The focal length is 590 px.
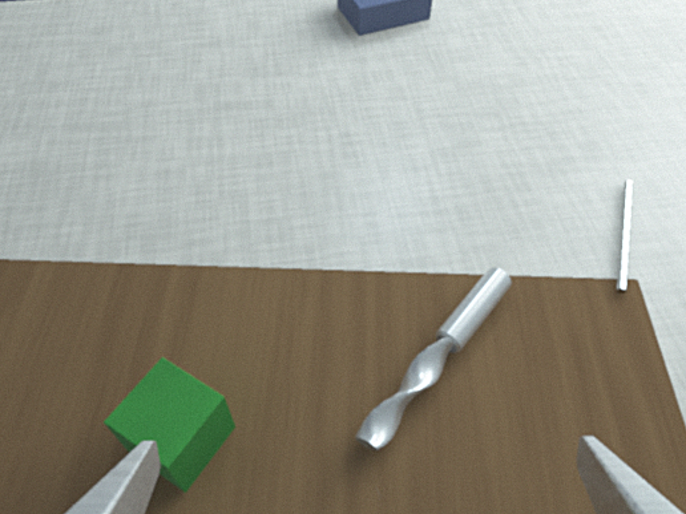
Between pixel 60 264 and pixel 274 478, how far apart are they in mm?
153

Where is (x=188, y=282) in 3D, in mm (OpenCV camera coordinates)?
(-75, 12, 286)

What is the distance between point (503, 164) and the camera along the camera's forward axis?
1.103 ft

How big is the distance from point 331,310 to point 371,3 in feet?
0.77

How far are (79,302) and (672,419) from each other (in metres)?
0.27

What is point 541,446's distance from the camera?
238 millimetres

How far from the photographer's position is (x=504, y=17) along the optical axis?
0.43 meters

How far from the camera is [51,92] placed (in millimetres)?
373

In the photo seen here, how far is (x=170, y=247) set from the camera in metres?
0.30

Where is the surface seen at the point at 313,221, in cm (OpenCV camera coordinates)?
(-1.6, -1.9, 31.0)

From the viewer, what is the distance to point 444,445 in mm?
238

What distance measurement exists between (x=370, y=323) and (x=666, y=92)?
0.26 meters

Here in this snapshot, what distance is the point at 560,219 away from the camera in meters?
0.31

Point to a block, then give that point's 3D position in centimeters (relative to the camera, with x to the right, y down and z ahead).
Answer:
(173, 421), at (-6.1, 5.9, 21.2)

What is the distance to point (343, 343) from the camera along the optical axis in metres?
0.27
